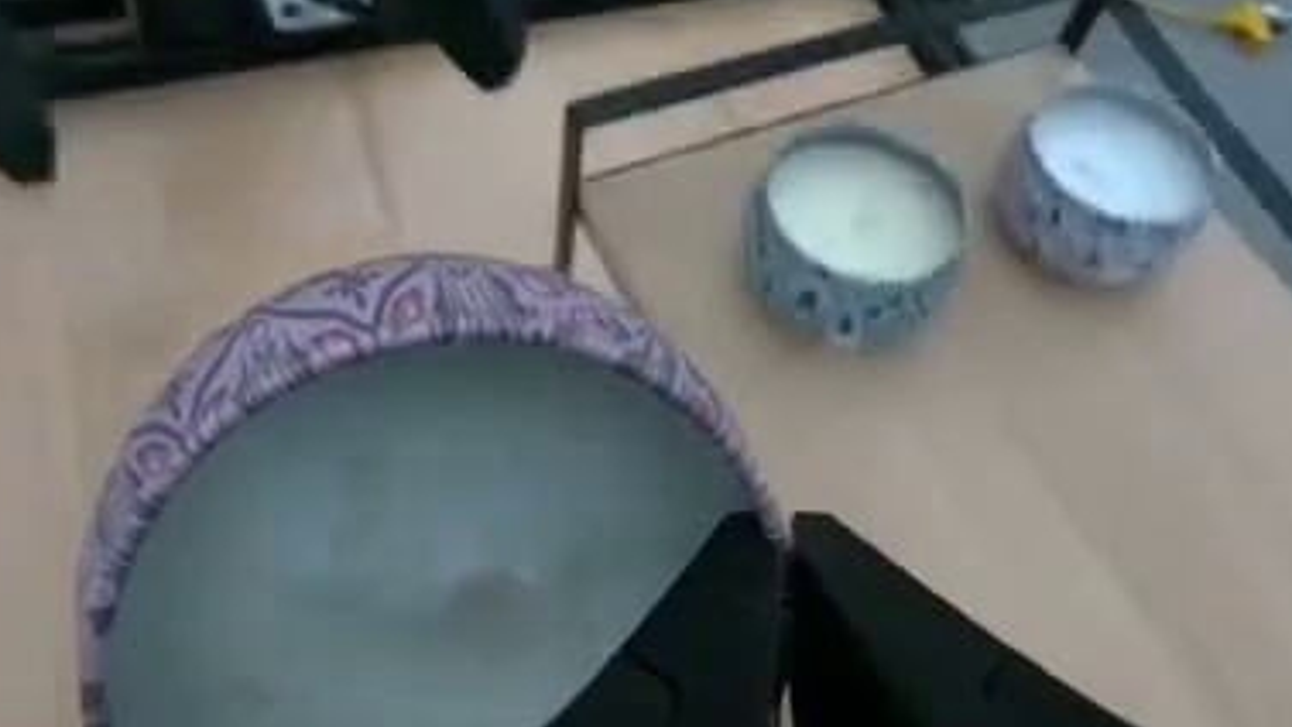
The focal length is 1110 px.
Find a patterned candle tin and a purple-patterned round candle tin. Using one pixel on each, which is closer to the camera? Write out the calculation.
Patterned candle tin: at (858, 310), depth ≈ 30.6 cm
Purple-patterned round candle tin: at (433, 468), depth ≈ 11.1 cm
Comparison: 11.1 < 30.6
Closer: purple-patterned round candle tin
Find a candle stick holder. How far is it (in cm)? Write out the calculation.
Position in the image: (858, 221)
Edge pixels: (759, 189), (955, 287)
Size in pixels = √((955 − 759)² + (287 − 189)²) = 219 px
True size ≈ 6.0 cm
Depth = focal length × true size / size in pixels = 1110 × 6.0 / 219 = 30.4 cm
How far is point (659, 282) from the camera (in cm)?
32.8
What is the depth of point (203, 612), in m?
0.107
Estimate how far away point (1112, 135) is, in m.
0.334
